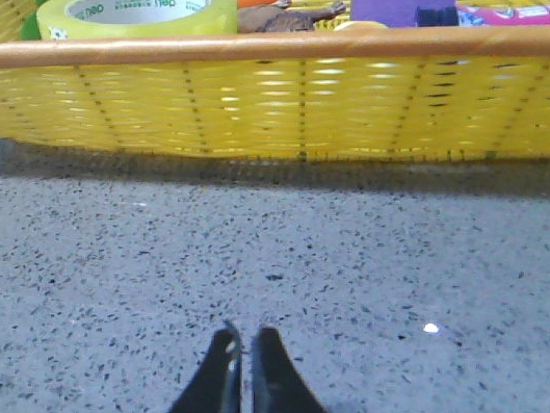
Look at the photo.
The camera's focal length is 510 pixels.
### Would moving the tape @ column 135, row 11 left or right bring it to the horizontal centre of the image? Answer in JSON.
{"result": "right"}

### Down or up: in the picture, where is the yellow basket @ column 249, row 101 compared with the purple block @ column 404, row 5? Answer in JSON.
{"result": "down"}

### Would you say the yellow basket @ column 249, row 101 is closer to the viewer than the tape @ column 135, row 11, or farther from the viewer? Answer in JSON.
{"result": "closer"}

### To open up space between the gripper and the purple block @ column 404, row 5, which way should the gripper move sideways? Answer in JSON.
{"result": "left"}

